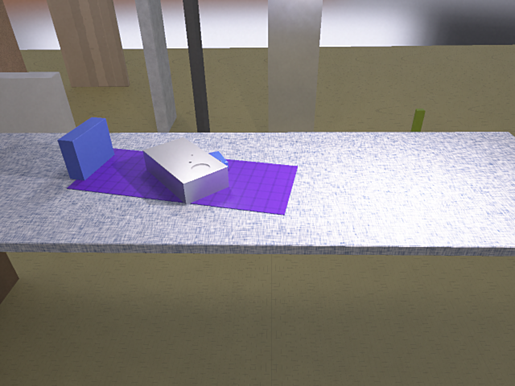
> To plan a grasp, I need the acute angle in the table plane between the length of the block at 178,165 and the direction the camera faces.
38°.
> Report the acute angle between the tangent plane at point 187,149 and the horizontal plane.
0°.
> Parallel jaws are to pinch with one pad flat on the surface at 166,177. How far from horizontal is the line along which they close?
0°.
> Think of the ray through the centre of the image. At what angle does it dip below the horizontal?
34°.
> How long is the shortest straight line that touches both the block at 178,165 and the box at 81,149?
5 in.
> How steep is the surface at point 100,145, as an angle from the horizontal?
90°.
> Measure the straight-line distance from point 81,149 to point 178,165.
10 in.
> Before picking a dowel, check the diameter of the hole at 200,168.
2 in.
